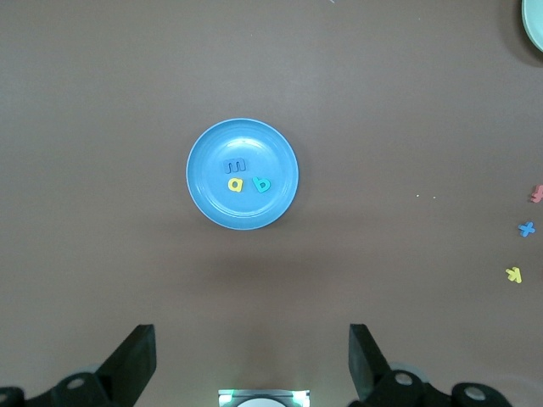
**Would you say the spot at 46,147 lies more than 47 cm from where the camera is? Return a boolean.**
true

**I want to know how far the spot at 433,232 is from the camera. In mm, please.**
628 mm

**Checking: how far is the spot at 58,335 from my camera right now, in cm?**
66 cm

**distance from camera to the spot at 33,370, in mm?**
679 mm

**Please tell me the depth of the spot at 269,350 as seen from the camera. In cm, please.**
67 cm

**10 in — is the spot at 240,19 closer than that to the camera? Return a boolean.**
false

